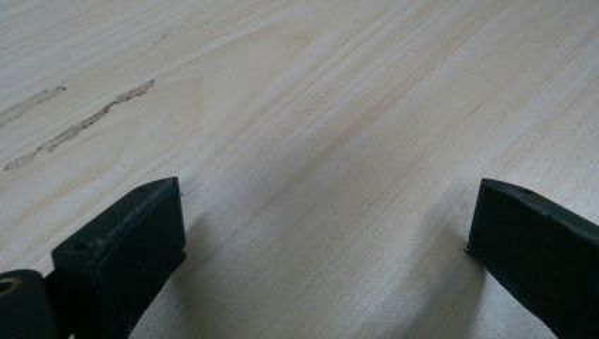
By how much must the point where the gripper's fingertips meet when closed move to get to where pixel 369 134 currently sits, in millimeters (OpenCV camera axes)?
(18, -21, 9)

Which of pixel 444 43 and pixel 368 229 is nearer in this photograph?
pixel 368 229

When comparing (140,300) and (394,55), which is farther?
(394,55)

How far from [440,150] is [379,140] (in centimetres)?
2.4

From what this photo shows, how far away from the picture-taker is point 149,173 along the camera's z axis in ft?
0.382

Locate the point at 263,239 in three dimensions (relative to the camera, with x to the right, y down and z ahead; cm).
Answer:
(-1.2, 2.4, 10.5)

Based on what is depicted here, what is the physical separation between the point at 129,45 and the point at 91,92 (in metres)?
0.030

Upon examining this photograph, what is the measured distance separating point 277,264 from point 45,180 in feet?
0.310

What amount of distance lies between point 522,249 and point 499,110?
3.12 inches

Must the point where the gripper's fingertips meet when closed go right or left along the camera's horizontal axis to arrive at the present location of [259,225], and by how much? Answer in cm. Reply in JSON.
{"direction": "left", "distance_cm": 2.4}

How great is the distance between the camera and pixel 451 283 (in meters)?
0.098

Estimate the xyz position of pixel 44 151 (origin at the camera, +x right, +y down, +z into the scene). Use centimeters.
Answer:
(-10.2, -0.7, 12.1)

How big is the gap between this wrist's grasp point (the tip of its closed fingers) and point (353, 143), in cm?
2.3

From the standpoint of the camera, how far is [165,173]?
4.59 inches

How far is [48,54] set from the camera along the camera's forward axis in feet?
0.474

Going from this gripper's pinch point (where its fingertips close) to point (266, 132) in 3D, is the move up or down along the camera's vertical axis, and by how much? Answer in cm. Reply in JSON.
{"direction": "up", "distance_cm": 2.3}

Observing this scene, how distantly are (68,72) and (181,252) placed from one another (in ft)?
0.349

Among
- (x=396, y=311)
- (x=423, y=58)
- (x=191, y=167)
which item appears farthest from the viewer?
(x=423, y=58)

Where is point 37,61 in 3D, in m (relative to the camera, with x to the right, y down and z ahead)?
(-0.123, -0.051, 0.143)

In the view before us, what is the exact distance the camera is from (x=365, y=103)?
0.130 metres

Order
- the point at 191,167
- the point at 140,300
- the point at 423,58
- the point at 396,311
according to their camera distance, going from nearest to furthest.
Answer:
the point at 140,300
the point at 396,311
the point at 191,167
the point at 423,58

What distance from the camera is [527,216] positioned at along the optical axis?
6.8cm

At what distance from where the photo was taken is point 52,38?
14.9 centimetres

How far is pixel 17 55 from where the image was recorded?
0.144 meters

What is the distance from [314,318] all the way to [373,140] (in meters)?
0.068

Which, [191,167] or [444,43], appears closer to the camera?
[191,167]

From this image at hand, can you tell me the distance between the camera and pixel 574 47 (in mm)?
143
